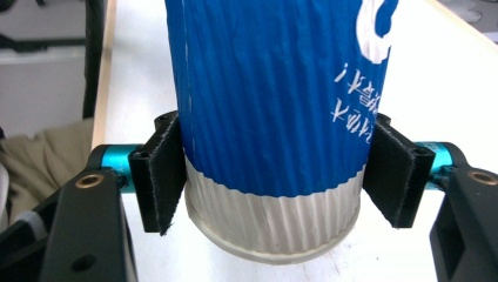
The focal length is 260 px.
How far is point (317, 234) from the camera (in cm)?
8.4
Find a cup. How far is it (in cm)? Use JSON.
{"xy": [276, 99], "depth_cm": 6.3}
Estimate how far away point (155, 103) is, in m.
0.260
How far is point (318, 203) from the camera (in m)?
0.079
